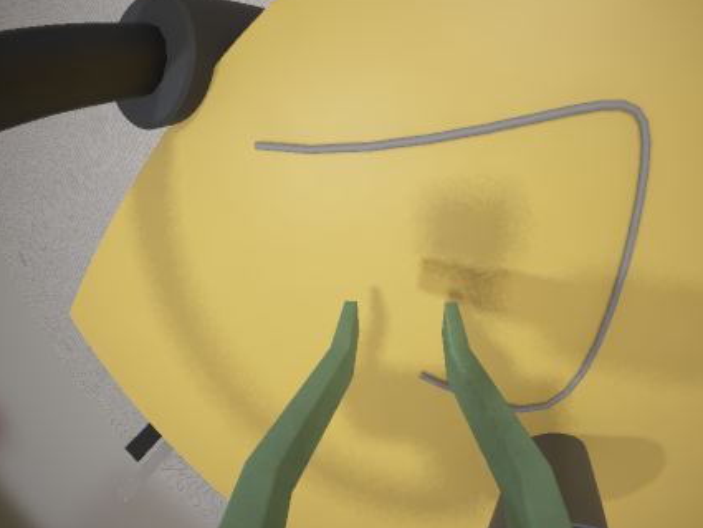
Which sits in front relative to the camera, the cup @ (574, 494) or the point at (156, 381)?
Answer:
The cup @ (574, 494).
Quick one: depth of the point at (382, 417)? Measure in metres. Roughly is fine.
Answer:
0.26 m.
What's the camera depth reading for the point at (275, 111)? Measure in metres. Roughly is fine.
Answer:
0.19 m.
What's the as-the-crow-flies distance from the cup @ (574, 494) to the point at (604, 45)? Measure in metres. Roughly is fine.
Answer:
0.23 m.
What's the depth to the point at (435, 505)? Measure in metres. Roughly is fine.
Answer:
0.29 m.
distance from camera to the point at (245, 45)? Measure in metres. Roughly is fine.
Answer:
0.18 m.
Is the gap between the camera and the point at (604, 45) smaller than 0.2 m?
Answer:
Yes.
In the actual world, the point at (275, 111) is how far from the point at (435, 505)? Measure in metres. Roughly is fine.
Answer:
0.34 m.
